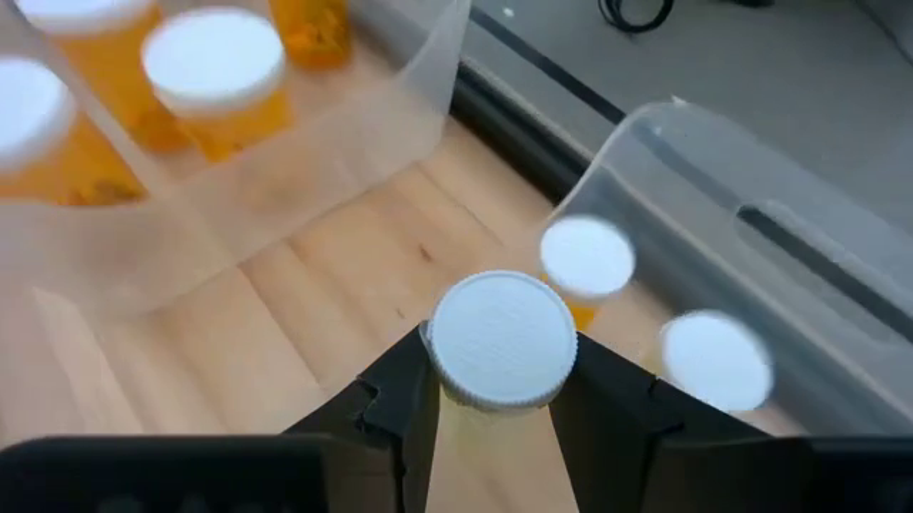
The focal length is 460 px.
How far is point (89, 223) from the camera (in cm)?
13.3
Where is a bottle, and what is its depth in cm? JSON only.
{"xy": [96, 29], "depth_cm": 16.6}
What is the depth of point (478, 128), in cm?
23.4
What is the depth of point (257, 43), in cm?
16.0
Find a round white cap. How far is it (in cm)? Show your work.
Location: (502, 335)
Endpoints: (430, 340), (575, 340)
Size in the image = 575 - 430 = 145 px
Physical size ≈ 2.6 cm
Distance from the camera = focal length · physical size / size in the image = 460 · 2.6 / 145 = 8.2 cm
